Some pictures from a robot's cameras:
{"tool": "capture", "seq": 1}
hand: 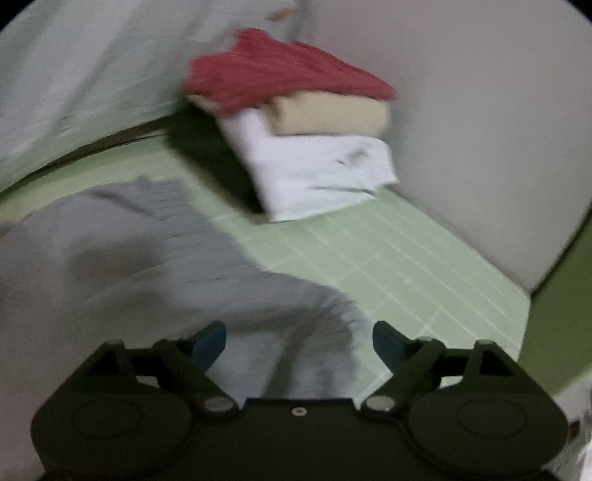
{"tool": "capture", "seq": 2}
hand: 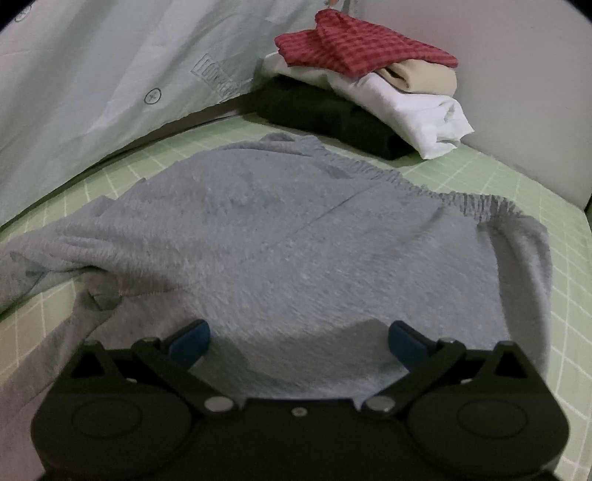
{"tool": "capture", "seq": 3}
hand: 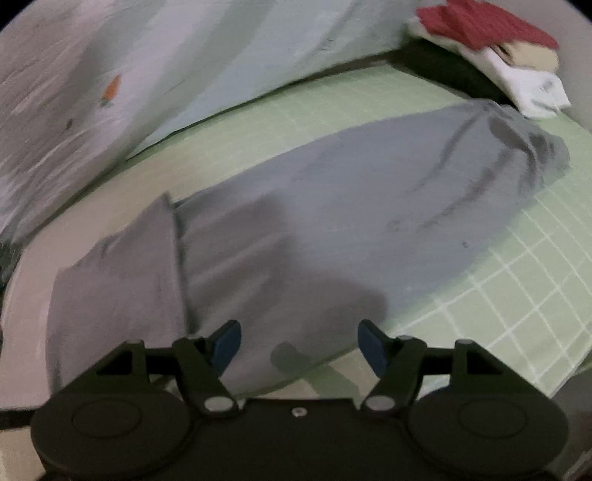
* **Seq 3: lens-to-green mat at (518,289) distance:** 18 cm.
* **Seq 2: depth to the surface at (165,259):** 17 cm.
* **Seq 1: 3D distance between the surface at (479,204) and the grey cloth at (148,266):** 43 cm.
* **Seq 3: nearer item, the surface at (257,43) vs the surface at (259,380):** The surface at (259,380).
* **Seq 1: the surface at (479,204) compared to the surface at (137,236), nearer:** The surface at (137,236).
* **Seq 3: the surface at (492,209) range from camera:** 22 cm.
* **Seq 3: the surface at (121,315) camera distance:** 24 cm.
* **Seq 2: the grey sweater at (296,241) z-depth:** 19 cm.
